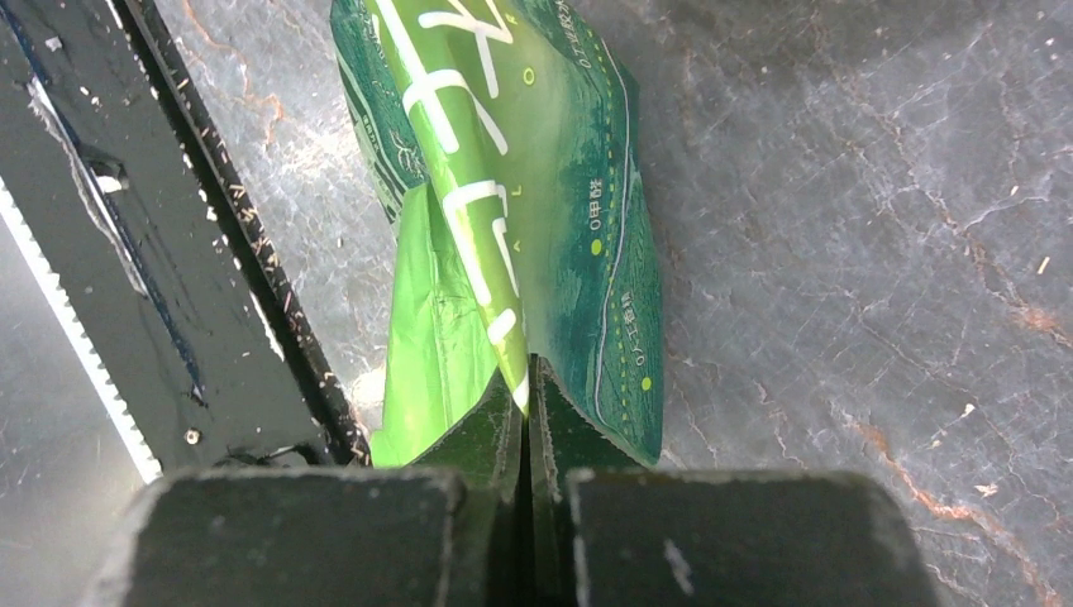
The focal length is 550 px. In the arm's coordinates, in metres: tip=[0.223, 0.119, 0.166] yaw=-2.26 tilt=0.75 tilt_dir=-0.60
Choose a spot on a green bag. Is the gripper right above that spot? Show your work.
Green bag: at (490, 87)
Going straight down, the gripper lands at: (552, 296)
Error right in the picture ≈ -0.005 m
Error up in the picture ≈ 0.069 m
Picture right, in the arm's axes = (cos(yaw), sin(yaw)) = (cos(-2.26), sin(-2.26)) = (-0.636, -0.772)
Picture up, in the arm's axes = (-sin(yaw), cos(yaw)) = (0.772, -0.636)
Move = error right · picture right + error up · picture up = -0.005 · (-0.636, -0.772) + 0.069 · (0.772, -0.636) = (0.056, -0.040) m
New position = tip + move = (0.223, 0.119) + (0.056, -0.040) = (0.279, 0.079) m
Distance to move = √(0.056² + (-0.040)²) = 0.069 m
Lined up (within 0.02 m)? 0.069 ≥ 0.02, so no
